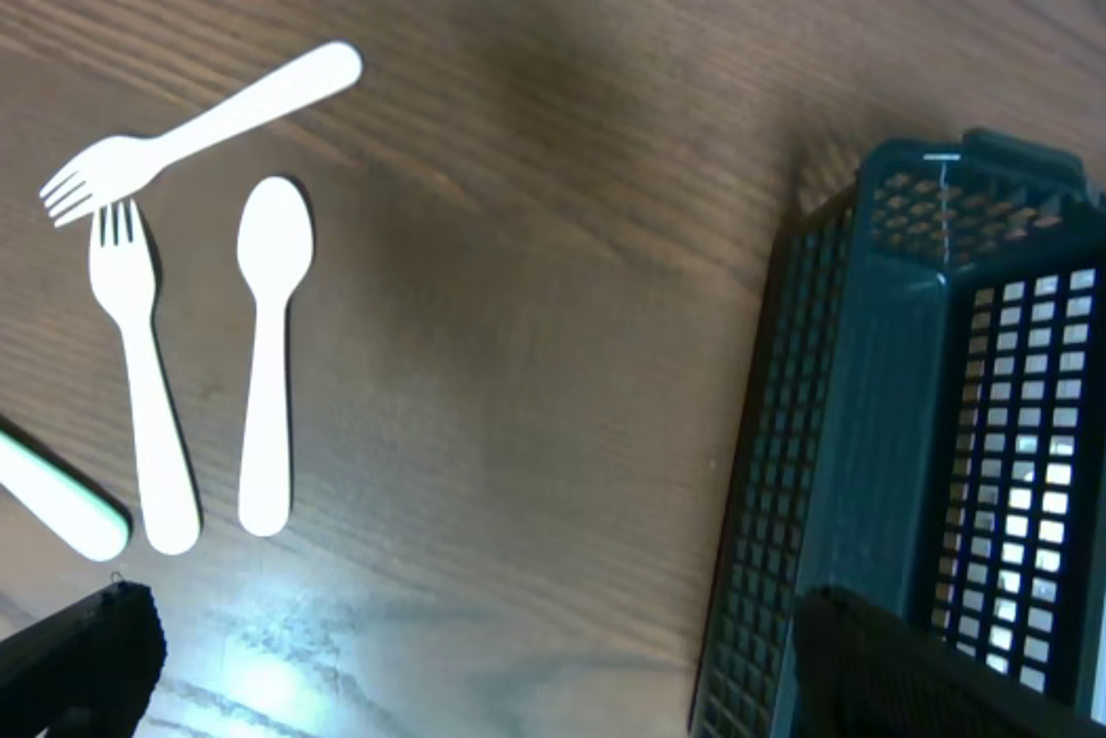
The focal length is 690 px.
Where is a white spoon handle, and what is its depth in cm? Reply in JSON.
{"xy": [265, 453], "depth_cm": 31.5}
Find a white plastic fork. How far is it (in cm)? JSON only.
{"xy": [120, 253], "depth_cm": 30.8}
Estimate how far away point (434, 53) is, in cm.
33.8
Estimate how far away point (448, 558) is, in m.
0.322
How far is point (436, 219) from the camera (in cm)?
33.2
